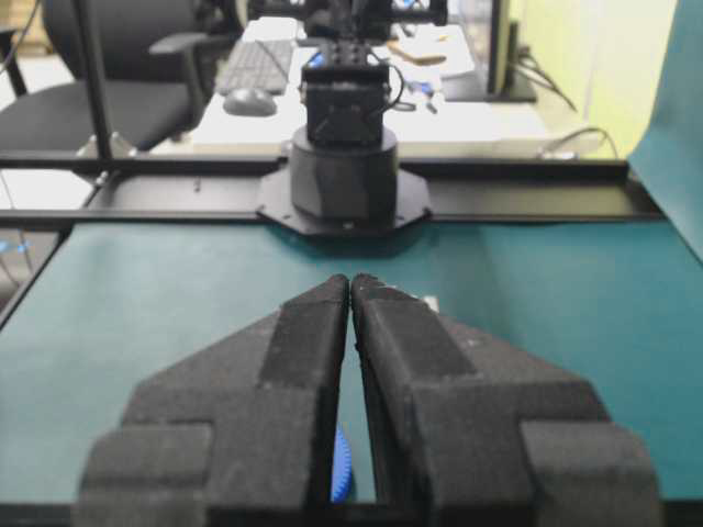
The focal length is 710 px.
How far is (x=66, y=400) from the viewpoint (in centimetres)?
53.3

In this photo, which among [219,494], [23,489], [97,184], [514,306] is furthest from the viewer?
[97,184]

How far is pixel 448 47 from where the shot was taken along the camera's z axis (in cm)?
160.2

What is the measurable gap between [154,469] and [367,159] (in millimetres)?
656

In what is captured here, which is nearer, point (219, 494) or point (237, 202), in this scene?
point (219, 494)

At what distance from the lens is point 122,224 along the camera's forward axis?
0.790m

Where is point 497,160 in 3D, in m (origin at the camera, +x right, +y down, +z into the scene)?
(0.192, -0.145, 0.912)

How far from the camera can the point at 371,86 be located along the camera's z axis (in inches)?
27.49

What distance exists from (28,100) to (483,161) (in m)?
1.522

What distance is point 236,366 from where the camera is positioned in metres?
0.101

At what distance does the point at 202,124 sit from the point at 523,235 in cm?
56.5

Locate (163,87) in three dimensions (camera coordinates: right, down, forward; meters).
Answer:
(-0.511, -0.521, 1.985)

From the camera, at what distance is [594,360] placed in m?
0.581

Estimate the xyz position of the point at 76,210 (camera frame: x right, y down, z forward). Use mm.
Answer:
(-306, -73, 807)

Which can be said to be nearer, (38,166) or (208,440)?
(208,440)

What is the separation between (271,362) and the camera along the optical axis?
4.01 inches

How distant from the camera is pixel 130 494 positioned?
7.6 centimetres

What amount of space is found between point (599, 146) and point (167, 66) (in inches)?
50.69

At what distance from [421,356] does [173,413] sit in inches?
1.47

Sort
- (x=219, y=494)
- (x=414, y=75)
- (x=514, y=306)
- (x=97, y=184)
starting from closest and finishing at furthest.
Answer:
(x=219, y=494) → (x=514, y=306) → (x=97, y=184) → (x=414, y=75)

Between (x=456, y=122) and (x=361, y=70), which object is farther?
(x=456, y=122)

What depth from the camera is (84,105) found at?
1.876 metres

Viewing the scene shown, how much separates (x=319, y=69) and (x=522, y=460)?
660 millimetres
